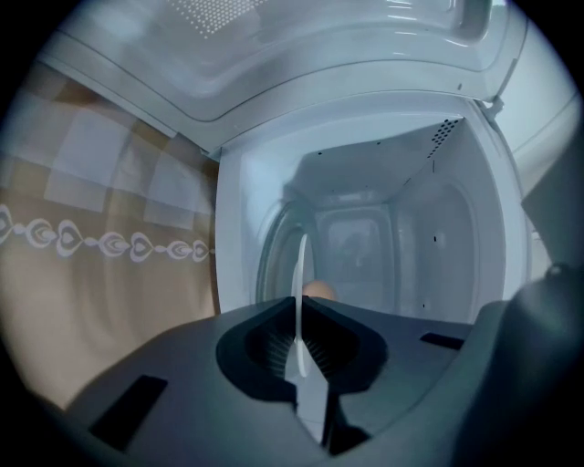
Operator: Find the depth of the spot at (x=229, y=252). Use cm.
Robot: It's 10.2 cm away.
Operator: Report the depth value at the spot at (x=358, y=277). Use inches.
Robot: The spot at (x=358, y=277) sits about 11.7 in away.
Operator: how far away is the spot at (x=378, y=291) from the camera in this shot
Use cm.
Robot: 27.4 cm or so.
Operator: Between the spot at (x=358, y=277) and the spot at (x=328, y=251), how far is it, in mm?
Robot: roughly 94 mm
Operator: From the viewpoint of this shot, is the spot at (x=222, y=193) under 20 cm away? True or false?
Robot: True
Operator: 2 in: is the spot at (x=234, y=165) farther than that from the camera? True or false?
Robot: True
